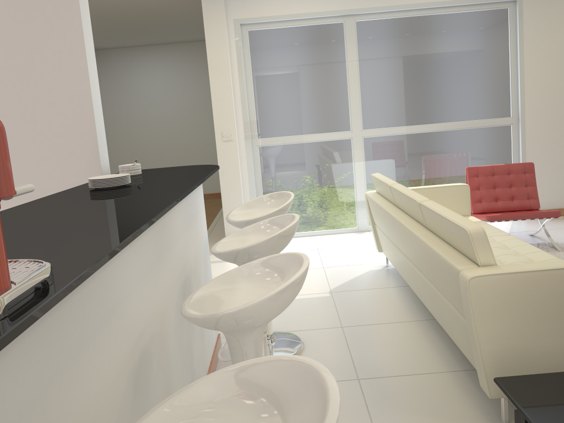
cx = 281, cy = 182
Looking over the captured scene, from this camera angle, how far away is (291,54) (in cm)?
588

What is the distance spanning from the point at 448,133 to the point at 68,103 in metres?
4.50

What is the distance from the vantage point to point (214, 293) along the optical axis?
1720 millimetres

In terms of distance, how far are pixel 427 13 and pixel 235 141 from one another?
9.06ft

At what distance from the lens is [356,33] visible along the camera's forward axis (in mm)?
5855

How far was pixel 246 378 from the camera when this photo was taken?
1.03 m

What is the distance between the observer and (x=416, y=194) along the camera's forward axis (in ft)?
10.4

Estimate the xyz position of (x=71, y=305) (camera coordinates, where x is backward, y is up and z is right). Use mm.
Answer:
(-1144, -288, -493)

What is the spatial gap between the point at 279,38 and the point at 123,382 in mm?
5016

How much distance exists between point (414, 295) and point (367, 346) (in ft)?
3.10

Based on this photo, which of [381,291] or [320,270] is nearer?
[381,291]

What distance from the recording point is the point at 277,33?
230 inches

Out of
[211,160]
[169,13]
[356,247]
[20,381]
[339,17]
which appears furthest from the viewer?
[211,160]

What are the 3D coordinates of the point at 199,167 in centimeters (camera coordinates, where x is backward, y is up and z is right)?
(-330, 11, -56)

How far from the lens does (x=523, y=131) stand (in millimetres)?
5960

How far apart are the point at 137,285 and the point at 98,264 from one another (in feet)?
2.06

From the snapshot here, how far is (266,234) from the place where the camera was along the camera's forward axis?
2510 mm

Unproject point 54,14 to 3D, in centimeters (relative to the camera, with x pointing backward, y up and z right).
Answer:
(-299, 103, -139)

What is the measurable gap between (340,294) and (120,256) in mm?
2829

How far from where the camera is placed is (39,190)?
3.12 meters

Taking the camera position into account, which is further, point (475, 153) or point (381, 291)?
point (475, 153)

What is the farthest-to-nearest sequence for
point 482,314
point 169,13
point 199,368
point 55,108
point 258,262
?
point 169,13 → point 55,108 → point 199,368 → point 482,314 → point 258,262

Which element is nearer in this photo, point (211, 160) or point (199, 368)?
point (199, 368)
